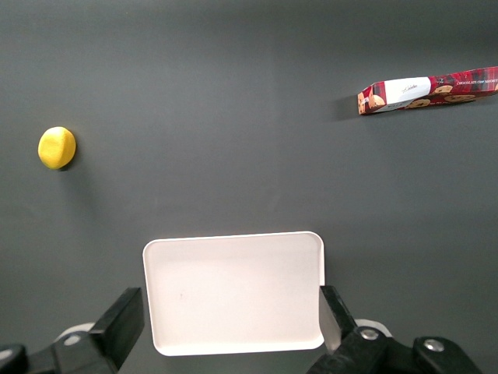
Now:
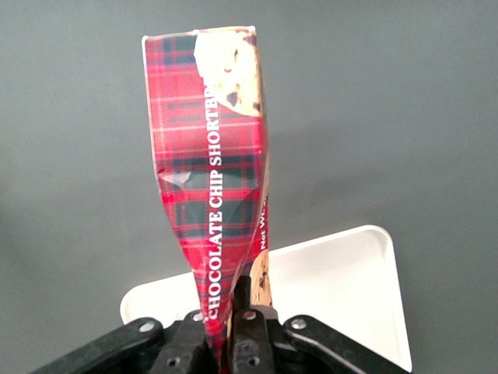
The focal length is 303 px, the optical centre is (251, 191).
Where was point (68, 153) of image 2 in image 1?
[134, 148]
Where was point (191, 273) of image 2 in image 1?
[190, 239]
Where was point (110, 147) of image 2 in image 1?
[159, 149]
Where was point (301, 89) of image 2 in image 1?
[281, 136]
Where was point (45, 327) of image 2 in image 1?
[93, 253]
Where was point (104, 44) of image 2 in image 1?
[170, 90]
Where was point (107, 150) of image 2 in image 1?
[157, 151]
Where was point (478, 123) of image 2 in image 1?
[395, 179]
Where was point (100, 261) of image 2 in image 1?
[137, 218]
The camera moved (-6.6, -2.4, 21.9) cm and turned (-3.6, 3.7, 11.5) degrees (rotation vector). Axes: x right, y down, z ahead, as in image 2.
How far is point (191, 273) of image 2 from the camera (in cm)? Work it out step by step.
Match in image 1: (190, 239)
Lens distortion: small
With the camera's turn undone = (190, 239) rotated by (3.6, -3.7, -11.5) degrees = (179, 233)
Parallax in y = 233 - 273 = -40 px
Pixels from centre = 233 - 191 = 42 px
Depth = (focal length * move down - pixels from centre * move ahead) / parallax = (303 * (-2.4) - 42 * 21.9) / (-40) = (-727.2 - 919.8) / (-40) = -1647 / (-40) = 41.2 cm
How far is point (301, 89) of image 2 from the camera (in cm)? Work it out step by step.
Match in image 1: (281, 136)
Lens distortion: small
With the camera's turn undone = (281, 136) rotated by (3.6, -3.7, -11.5) degrees = (248, 113)
Parallax in x = 248 - 301 = -53 px
Pixels from centre = 248 - 251 = -3 px
Depth = (focal length * move right - pixels from centre * move ahead) / parallax = (303 * (-6.6) - (-3) * 21.9) / (-53) = (-1999.8 - (-65.7)) / (-53) = -1934.1 / (-53) = 36.5 cm
